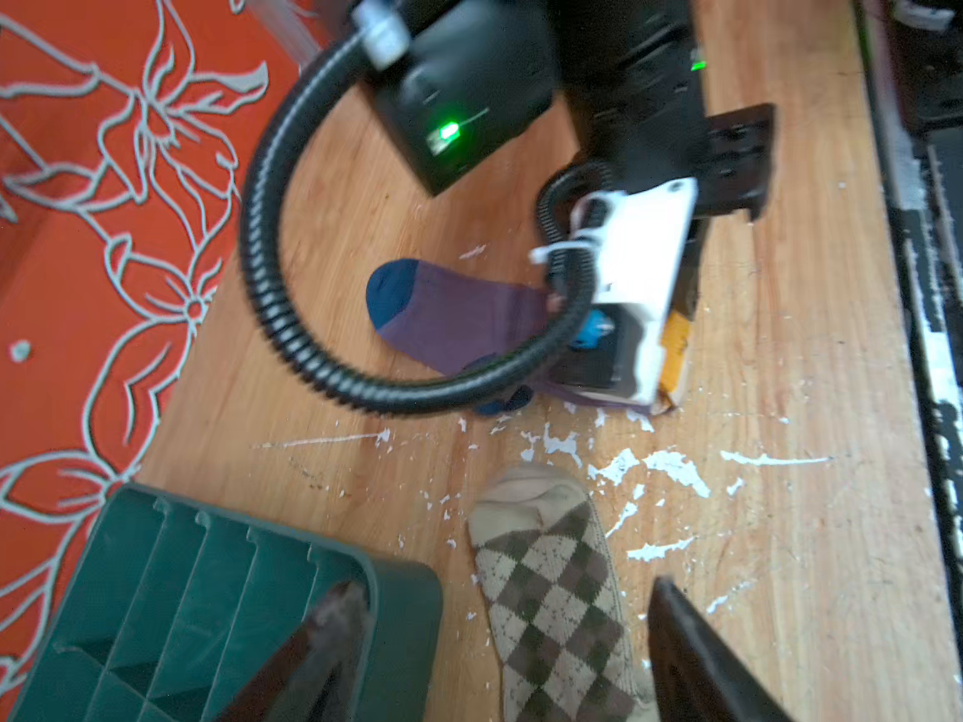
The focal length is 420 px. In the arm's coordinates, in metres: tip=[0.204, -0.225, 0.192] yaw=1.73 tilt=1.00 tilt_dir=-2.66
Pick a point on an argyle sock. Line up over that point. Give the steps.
Argyle sock: pixel (576, 692)
Spot straight below the gripper: (633, 592)
Error right in the image ≈ -0.033 m
Error up in the image ≈ -0.044 m
Image right, in the arm's axes = (cos(yaw), sin(yaw)) = (cos(1.73), sin(1.73)) = (-0.159, 0.987)
Image up, in the arm's axes = (-sin(yaw), cos(yaw)) = (-0.987, -0.159)
Move = error right × image right + error up × image up = -0.033 × (-0.159, 0.987) + (-0.044) × (-0.987, -0.159) = (0.049, -0.026) m
Goal = tip + move = (0.204, -0.225) + (0.049, -0.026) = (0.253, -0.251) m
Length of the move = √(0.049² + (-0.026)²) = 0.055 m
Lined up before moving (within 0.02 m)? 0.055 ≥ 0.02, so no
